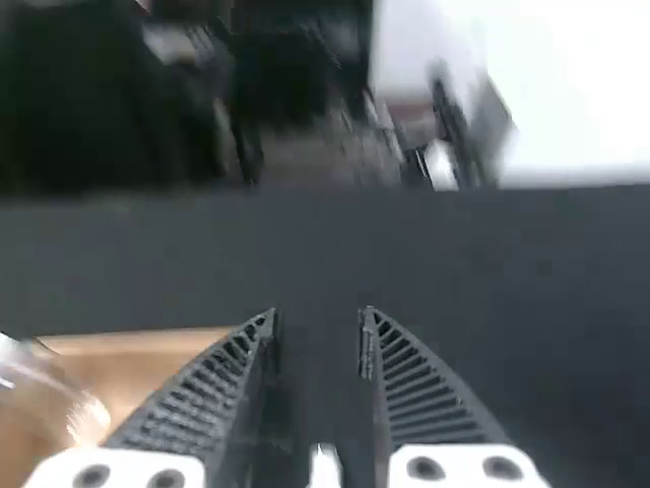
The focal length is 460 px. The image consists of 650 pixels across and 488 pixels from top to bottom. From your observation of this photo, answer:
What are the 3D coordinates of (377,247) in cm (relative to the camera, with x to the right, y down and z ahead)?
(5.2, 0.8, 40.6)

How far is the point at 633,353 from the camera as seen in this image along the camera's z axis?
1.101ft

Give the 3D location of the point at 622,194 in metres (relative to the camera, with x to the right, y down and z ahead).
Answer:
(0.281, -0.040, 0.427)

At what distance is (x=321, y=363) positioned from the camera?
342 millimetres

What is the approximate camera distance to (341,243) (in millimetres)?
410

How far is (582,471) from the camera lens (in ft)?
0.956

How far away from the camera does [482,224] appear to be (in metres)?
0.416

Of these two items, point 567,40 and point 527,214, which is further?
point 567,40

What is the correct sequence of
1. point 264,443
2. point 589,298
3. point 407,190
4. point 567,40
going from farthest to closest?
point 567,40
point 407,190
point 589,298
point 264,443

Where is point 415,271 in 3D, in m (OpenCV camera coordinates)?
(0.082, 0.028, 0.388)

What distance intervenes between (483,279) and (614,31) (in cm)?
55.9

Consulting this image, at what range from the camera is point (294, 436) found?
0.311m

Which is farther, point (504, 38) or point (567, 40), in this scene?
point (504, 38)

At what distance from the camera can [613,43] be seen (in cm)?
69.5

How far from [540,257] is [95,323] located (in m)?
0.371

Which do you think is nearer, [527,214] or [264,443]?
[264,443]

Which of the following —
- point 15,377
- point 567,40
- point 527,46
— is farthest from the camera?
point 527,46

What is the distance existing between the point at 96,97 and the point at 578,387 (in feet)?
2.371

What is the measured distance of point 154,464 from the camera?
0.241 ft

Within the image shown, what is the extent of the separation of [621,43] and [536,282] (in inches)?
20.44

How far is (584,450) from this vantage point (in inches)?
11.76

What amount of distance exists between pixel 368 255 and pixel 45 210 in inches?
12.56

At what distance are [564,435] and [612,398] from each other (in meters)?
0.047
